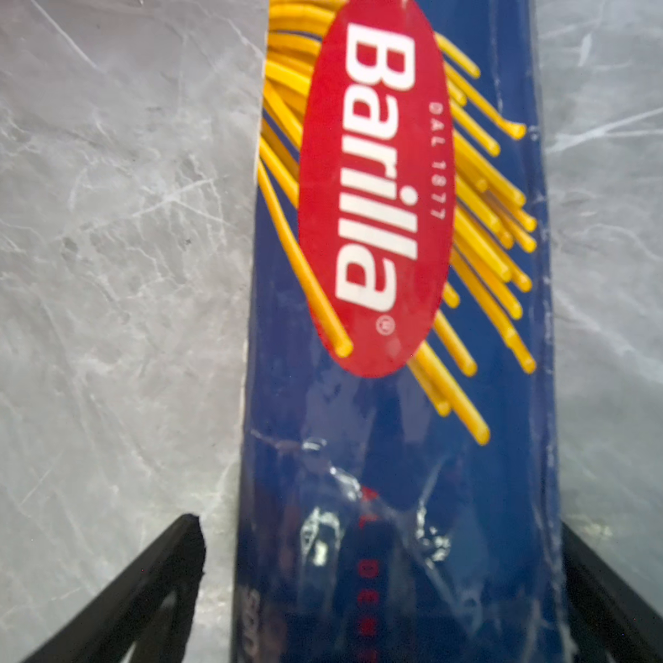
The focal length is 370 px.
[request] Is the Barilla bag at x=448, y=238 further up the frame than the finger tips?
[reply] Yes.
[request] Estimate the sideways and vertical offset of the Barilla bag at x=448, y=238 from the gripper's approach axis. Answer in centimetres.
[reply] It's 1.6 cm right and 6.7 cm up.
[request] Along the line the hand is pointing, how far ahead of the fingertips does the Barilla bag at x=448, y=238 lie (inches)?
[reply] 0.8 in from the fingertips.
